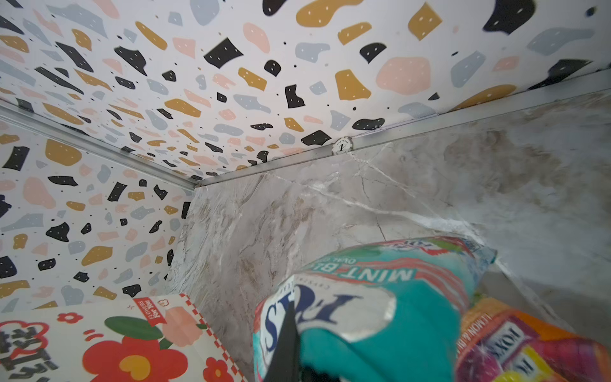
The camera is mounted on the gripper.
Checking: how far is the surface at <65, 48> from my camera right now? Approximately 30.1 centimeters.
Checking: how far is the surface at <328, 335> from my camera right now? Approximately 6.6 centimeters.
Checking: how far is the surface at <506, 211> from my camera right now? Approximately 19.6 centimeters.
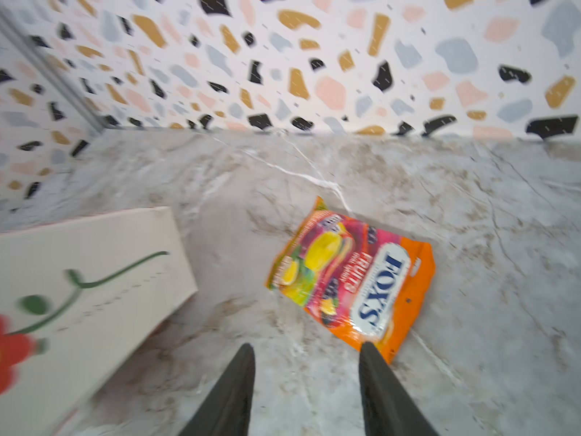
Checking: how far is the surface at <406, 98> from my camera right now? Approximately 38.4 centimeters.
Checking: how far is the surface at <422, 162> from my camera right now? Approximately 36.0 centimeters.
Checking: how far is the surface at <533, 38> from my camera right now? Approximately 27.5 centimeters.
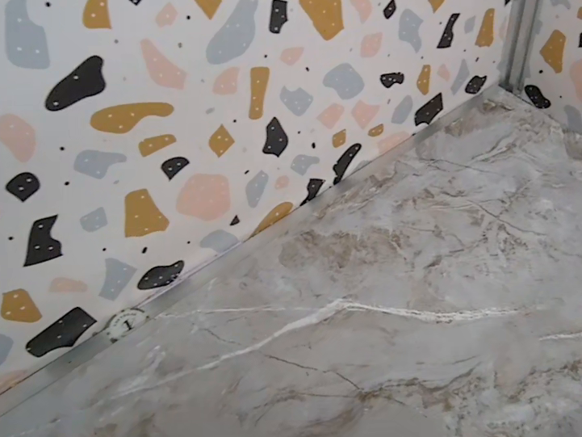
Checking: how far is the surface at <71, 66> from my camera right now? Approximately 45.3 centimeters.
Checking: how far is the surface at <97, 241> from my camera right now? Approximately 53.8 centimeters.
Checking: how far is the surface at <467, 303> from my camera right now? Approximately 52.3 centimeters.
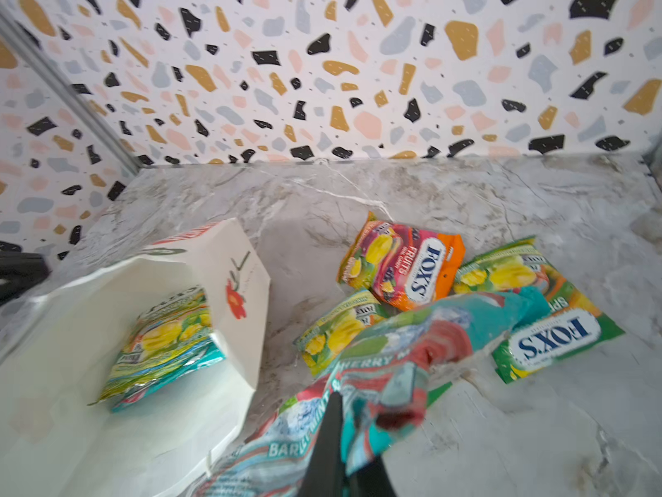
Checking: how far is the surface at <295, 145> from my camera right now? Approximately 65.8 centimeters.
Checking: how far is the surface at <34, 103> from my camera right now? Approximately 65.1 centimeters.
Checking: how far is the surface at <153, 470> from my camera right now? Approximately 25.9 centimeters.
